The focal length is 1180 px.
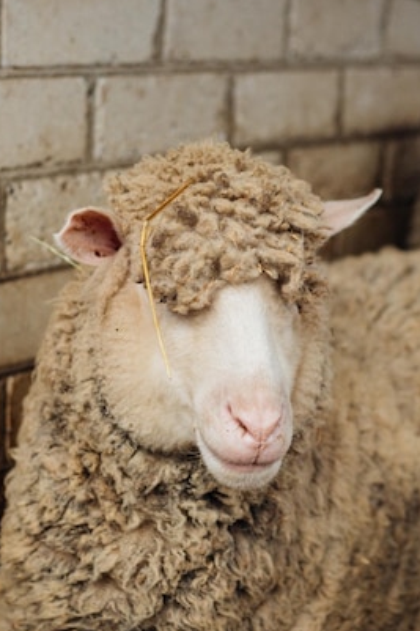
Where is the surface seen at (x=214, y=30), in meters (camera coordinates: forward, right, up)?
(3.94, 0.02, 0.96)

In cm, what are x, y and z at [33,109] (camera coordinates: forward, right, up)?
(329, -49, 57)

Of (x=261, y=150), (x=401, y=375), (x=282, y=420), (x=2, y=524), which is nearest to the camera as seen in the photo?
(x=282, y=420)

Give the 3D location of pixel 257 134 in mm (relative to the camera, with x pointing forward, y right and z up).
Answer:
(4238, 170, 653)

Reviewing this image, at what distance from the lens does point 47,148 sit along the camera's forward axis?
338cm

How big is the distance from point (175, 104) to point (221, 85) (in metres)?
0.27

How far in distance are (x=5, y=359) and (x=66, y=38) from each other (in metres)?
0.93

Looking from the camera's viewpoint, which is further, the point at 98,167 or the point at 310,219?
the point at 98,167

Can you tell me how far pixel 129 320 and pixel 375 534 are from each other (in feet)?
3.00

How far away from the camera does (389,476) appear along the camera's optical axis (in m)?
3.00

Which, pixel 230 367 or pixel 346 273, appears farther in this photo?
pixel 346 273

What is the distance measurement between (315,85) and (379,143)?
2.04 feet

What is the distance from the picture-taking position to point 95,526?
2.53m

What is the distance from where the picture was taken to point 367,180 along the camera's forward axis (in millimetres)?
4944

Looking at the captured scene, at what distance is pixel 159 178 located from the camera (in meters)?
2.51

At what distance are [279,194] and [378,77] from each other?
103 inches

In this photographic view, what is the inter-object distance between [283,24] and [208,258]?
220cm

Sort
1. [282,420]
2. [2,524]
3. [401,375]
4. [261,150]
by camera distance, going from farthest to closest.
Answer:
[261,150], [401,375], [2,524], [282,420]

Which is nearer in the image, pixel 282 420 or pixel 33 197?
pixel 282 420

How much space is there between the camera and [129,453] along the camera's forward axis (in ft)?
8.08

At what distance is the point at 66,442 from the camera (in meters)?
2.57

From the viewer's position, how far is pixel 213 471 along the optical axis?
2.31 meters

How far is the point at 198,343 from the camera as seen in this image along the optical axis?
232 centimetres
